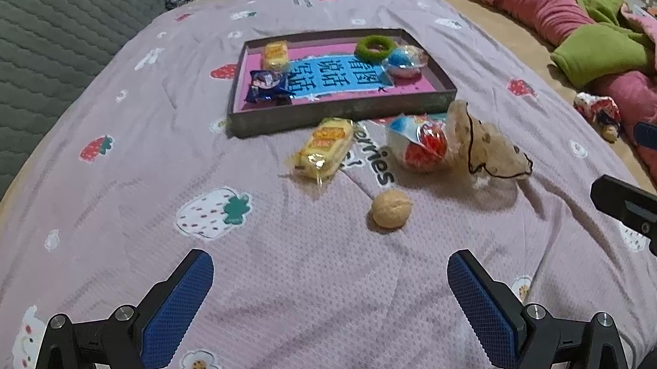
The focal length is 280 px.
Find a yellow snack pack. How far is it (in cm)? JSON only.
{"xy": [325, 146], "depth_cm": 28.1}
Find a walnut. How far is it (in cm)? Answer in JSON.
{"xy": [391, 209], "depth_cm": 22.7}
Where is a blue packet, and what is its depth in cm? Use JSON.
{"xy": [268, 85], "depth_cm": 36.4}
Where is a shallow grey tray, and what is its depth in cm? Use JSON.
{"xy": [341, 108], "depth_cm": 34.0}
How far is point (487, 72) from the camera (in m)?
0.430
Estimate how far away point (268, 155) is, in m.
0.311
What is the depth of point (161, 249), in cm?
22.1
